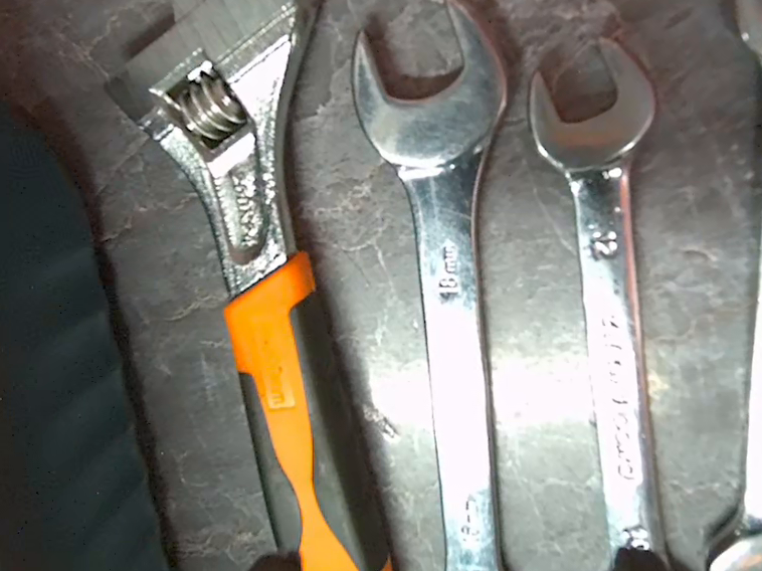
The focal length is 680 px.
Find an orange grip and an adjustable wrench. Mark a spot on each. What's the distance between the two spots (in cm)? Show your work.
Orange grip: pixel (281, 344), depth ≈ 16.3 cm
Adjustable wrench: pixel (201, 88), depth ≈ 15.4 cm
Offset across the image ≈ 5.8 cm
Depth offset = 16.3 - 15.4 = 0.9 cm
Distance = √(offset across the image² + depth offset²) = √(5.8² + 0.9²) = 5.9 cm
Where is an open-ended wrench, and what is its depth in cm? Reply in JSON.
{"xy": [429, 135], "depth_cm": 15.3}
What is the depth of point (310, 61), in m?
0.160
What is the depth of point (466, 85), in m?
0.151
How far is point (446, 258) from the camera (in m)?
0.161
